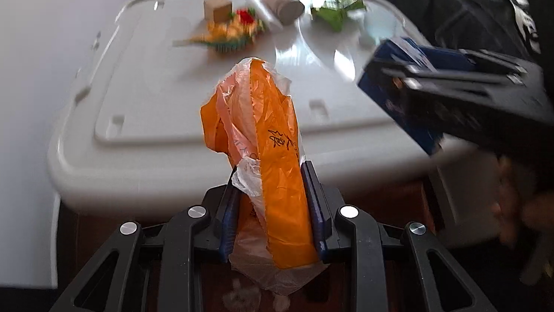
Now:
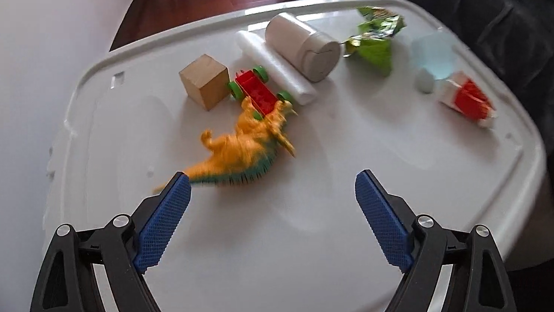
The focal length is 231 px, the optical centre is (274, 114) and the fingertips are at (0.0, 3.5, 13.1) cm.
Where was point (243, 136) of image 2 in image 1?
[230, 30]
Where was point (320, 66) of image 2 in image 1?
[288, 13]
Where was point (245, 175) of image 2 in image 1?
[224, 46]
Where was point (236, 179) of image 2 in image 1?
[219, 47]
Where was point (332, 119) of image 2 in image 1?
[287, 40]
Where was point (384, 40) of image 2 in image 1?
[338, 9]
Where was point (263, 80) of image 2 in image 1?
[251, 15]
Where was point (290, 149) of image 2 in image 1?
[253, 44]
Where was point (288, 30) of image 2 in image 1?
out of view
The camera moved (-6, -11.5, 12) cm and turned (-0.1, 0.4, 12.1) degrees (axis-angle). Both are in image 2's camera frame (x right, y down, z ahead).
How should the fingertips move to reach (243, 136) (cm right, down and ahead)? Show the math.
In image 1: (230, 30)
Lens distortion: too large to triangulate
Estimated depth ≈ 17.1 cm
Right of the camera = (x - centre x) · depth / focal length = (243 - 274) · 17.1 / 231 = -2.3 cm
Down from the camera = (y - centre y) · depth / focal length = (136 - 114) · 17.1 / 231 = 1.6 cm
Offset = (right, down, depth) - fingertips = (-2.3, 1.6, 17.1) - (0.0, 3.5, 13.1) = (-2.3, -1.9, 4.0) cm
Between the fingers? no
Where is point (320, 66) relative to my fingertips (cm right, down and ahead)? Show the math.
In image 1: (288, 13)
Lens distortion: small
With the camera's turn undone = (288, 13) rotated by (0.1, -0.4, -12.1) degrees = (265, 12)
Disparity in x = 265 - 320 = -55 px
Pixels from centre = 265 - 274 = -9 px
Depth = (focal length · move right - pixels from centre · move ahead) / disparity = (231 · (-6) - (-9) · 12) / (-55) = (-1386 - (-108)) / (-55) = -1278 / (-55) = 23.2 cm
Right of the camera ≈ 4.8 cm
Down from the camera ≈ -5.0 cm
Offset = (right, down, depth) - fingertips = (4.8, -5.0, 23.2) - (0.0, 3.5, 13.1) = (4.8, -8.5, 10.1) cm
Between the fingers? no
